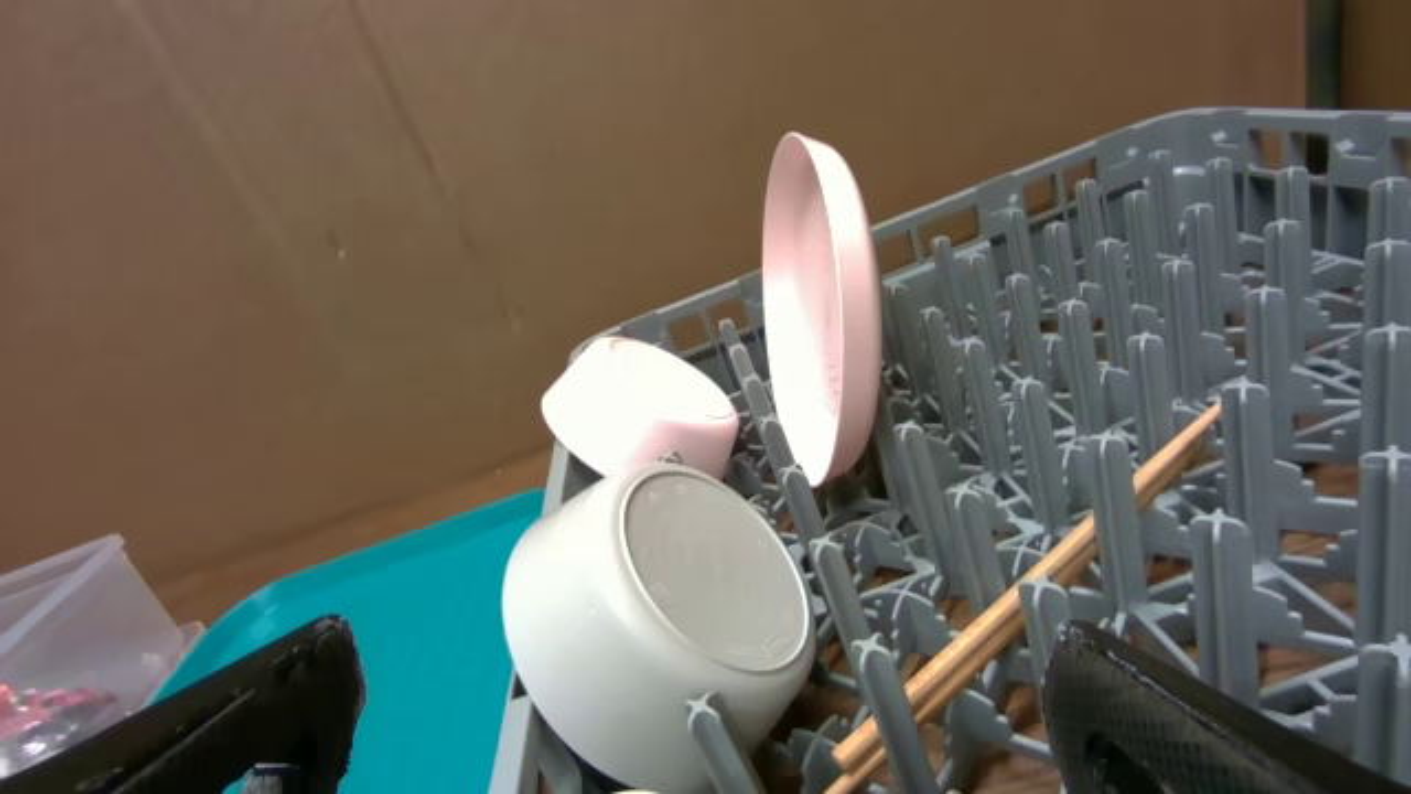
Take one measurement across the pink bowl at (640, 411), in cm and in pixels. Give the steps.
Physical size ~ 10.6 cm
Edge pixels: (560, 376), (726, 459)
Apparent size = sqrt((726 - 560)**2 + (459 - 376)**2) = 186 px
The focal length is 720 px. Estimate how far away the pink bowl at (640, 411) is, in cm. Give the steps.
Depth = focal length * physical size / apparent size = 720 * 10.6 / 186 = 41.0 cm
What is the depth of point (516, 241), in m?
0.578
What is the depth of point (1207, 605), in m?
0.214
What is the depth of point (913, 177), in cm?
56.8
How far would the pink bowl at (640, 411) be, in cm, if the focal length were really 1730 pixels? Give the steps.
Depth = focal length * physical size / apparent size = 1730 * 10.6 / 186 = 98.6 cm
